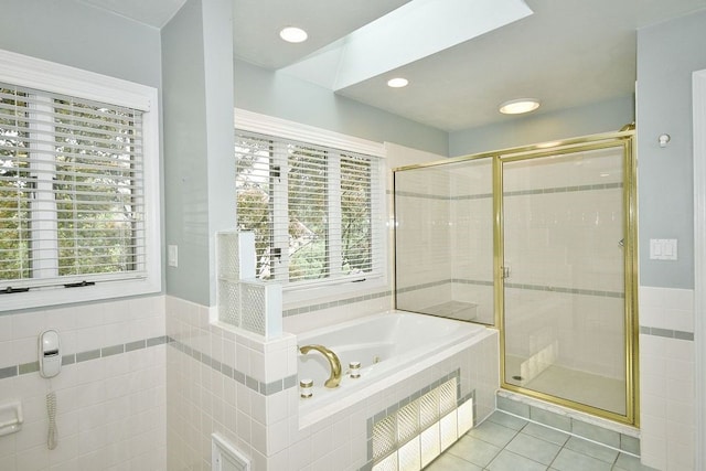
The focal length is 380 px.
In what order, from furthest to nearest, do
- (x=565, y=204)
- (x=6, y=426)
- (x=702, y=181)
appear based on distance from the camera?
(x=565, y=204) → (x=702, y=181) → (x=6, y=426)

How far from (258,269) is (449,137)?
2.72m

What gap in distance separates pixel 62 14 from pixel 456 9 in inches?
79.6

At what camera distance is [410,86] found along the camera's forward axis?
2877 millimetres

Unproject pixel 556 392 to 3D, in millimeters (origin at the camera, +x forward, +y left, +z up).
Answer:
(2629, -1415, -1089)

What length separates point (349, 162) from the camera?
316 cm

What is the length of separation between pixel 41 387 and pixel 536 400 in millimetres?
2869

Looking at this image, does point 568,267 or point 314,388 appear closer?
point 314,388

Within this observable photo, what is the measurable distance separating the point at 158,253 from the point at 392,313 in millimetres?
1963

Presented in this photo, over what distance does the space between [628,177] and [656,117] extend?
40 cm

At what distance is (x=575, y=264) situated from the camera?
2680 millimetres

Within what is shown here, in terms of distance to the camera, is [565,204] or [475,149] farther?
[475,149]

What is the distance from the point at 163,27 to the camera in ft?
6.57

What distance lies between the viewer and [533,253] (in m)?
2.86

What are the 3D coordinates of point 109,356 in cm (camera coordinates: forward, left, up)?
(187, 120, -60)

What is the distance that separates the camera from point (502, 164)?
2850 millimetres

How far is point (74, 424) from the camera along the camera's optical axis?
5.81 feet

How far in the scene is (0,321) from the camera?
160cm

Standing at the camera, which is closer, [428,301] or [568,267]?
[568,267]

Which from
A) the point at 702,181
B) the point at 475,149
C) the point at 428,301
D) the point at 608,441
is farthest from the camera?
the point at 475,149

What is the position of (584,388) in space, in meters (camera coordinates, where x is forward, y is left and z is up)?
(2.56, -1.56, -1.04)

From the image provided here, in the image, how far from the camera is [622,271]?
7.86ft

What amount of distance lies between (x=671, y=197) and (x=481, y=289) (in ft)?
4.51
